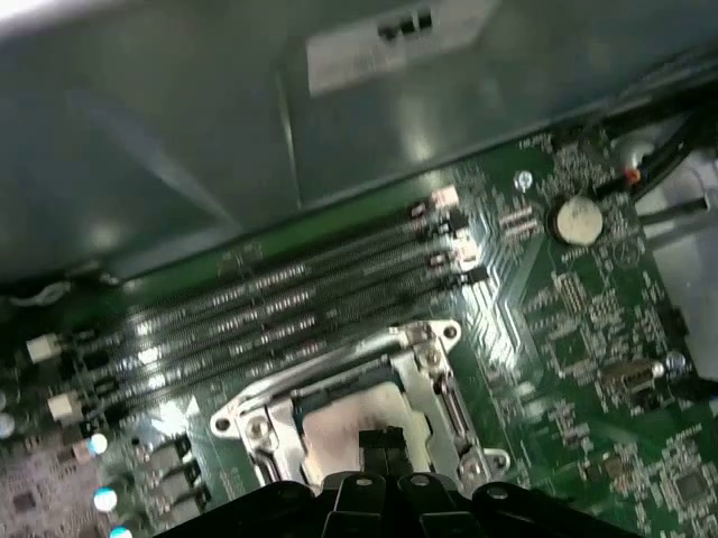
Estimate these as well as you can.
the depth at the point at (189, 263)? Answer in inches. -> 6.6
Can you measure the point at (281, 512) to the pale cpu at pixel (343, 423)? Answer in inches. -> 2.8
distance the point at (688, 441) and the point at (293, 177)
Answer in inches. -> 7.8
